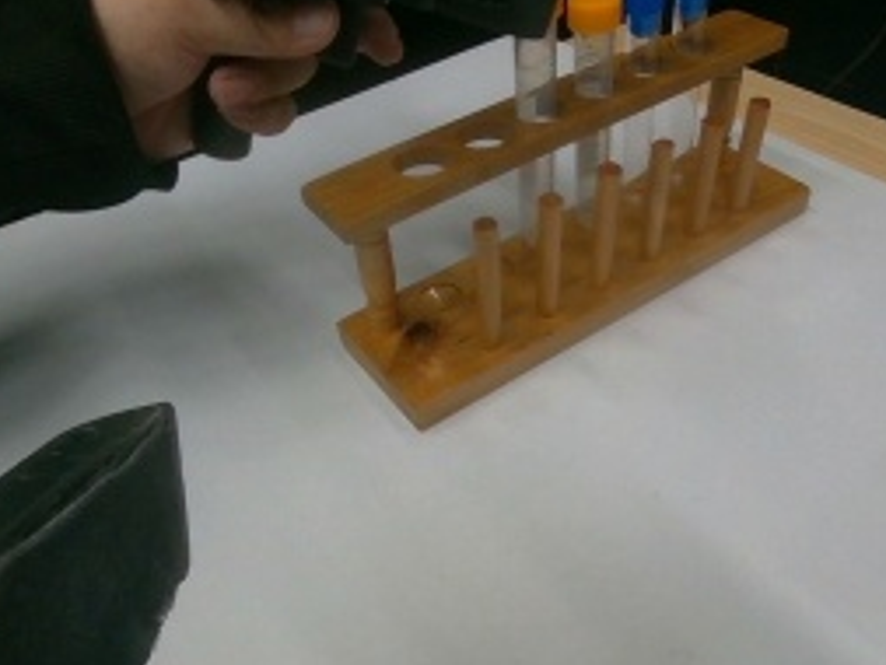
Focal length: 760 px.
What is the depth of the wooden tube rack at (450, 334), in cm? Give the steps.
True size ≈ 19.3 cm
Opposite edges: (368, 303), (762, 137)
Apparent size = √((762 - 368)² + (303 - 137)²) = 428 px
Depth = focal length × true size / apparent size = 760 × 19.3 / 428 = 34.3 cm
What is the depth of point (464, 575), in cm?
26.4
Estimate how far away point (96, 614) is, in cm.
6.9
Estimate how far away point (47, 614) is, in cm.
6.2
